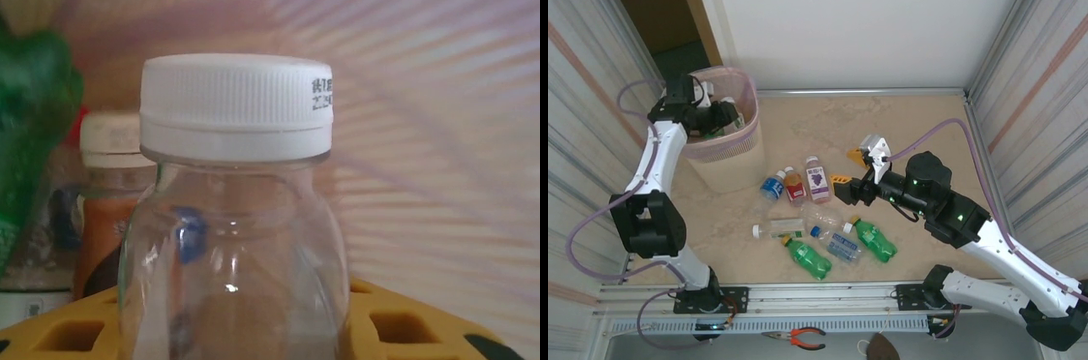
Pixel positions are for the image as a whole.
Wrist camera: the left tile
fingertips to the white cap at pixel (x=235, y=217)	33 millimetres.
